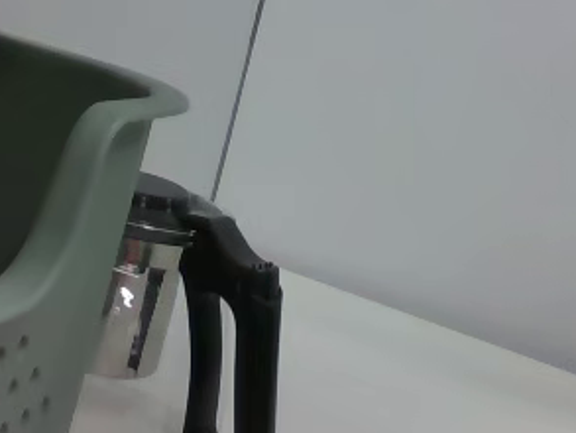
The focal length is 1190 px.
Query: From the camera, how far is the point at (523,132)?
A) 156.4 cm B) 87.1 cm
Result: B
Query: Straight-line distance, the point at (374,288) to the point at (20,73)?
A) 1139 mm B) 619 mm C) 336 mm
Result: B
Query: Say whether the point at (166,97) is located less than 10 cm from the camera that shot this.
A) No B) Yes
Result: A
